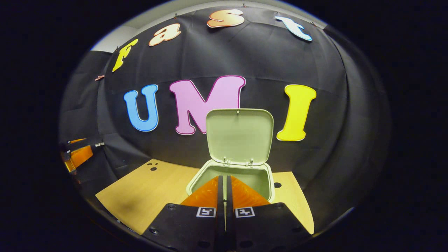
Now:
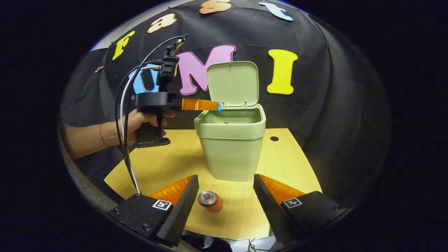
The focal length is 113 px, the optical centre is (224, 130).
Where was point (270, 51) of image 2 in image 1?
[286, 88]
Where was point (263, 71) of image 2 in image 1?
[275, 116]
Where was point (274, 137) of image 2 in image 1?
[277, 183]
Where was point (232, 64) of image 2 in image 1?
[240, 112]
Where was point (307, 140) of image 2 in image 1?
[310, 182]
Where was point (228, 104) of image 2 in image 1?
[230, 161]
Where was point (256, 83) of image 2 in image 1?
[268, 139]
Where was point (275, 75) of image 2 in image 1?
[289, 119]
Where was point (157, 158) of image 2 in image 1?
[149, 195]
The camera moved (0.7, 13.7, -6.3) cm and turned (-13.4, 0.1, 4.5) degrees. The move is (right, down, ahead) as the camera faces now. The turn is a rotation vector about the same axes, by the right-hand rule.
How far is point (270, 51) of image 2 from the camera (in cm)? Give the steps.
Same point in image 1: (286, 88)
Lens distortion: too large to triangulate
Depth by eye ~ 38.0 cm
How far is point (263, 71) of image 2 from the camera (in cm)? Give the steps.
Same point in image 1: (275, 116)
Lens distortion: too large to triangulate
Depth by eye ~ 45.8 cm
